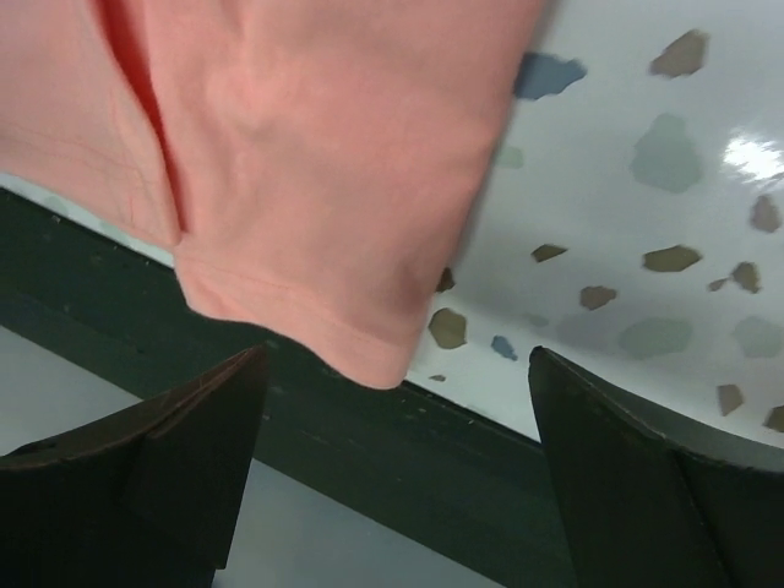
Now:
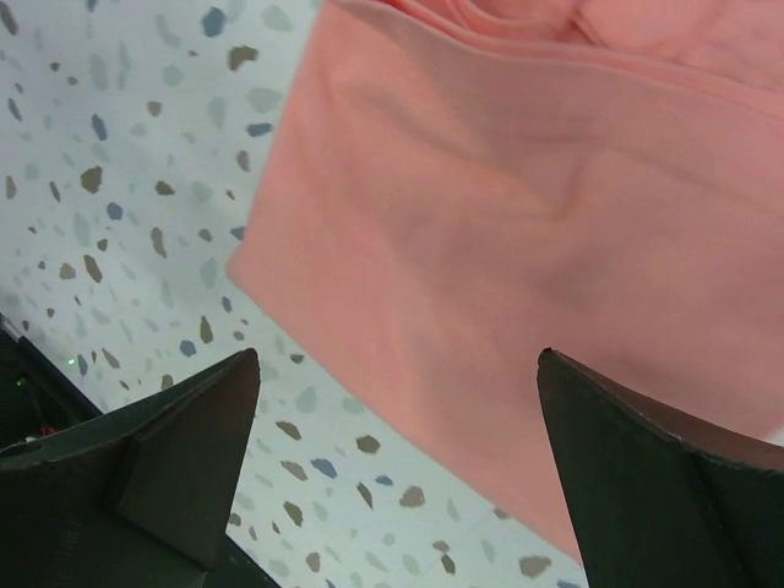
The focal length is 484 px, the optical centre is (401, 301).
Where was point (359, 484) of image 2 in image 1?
out of view
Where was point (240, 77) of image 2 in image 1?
out of view
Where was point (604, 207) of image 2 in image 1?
out of view
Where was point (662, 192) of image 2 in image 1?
out of view
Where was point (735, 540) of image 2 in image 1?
on the gripper
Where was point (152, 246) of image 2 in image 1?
out of view
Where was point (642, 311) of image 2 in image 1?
out of view
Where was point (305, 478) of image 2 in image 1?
out of view
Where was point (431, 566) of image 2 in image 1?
out of view
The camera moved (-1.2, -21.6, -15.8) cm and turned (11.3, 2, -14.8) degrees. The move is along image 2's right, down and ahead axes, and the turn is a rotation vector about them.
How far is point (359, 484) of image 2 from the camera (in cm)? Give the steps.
Match in image 1: out of view, so can't triangulate
Depth by eye ≈ 28.9 cm
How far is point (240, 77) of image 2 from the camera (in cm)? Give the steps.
Match in image 1: out of view, so can't triangulate
Depth by eye ≈ 23.3 cm
